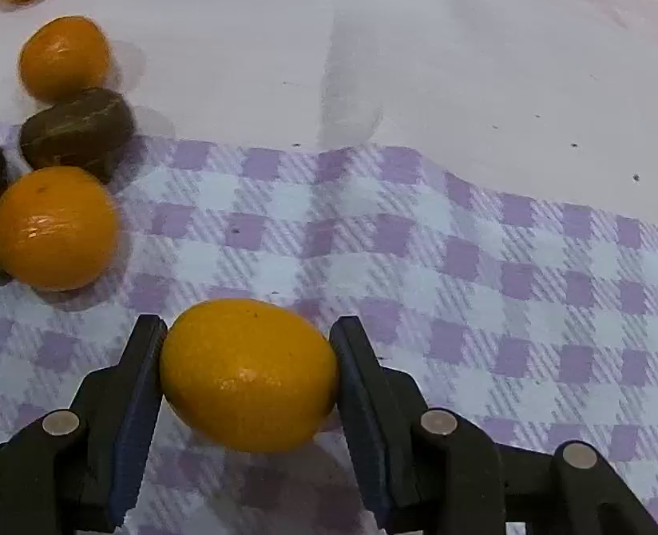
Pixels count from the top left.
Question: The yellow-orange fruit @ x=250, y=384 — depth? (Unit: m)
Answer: about 0.096 metres

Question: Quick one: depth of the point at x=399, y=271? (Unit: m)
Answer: about 0.145 metres

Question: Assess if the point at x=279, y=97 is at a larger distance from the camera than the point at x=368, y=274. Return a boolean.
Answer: true

